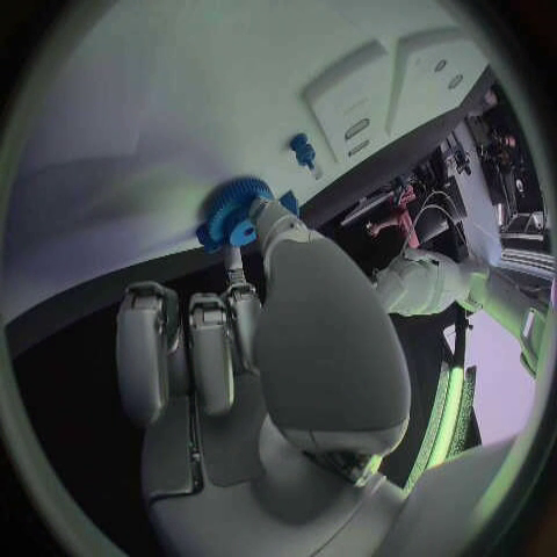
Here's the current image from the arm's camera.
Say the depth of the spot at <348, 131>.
0.093 meters.

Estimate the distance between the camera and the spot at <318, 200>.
0.267 meters.

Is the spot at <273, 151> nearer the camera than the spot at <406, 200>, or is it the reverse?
The spot at <273, 151>.

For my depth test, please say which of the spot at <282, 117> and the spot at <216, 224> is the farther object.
The spot at <216, 224>.

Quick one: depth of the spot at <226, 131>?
0.064 meters.

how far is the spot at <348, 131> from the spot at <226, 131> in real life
0.092 meters.

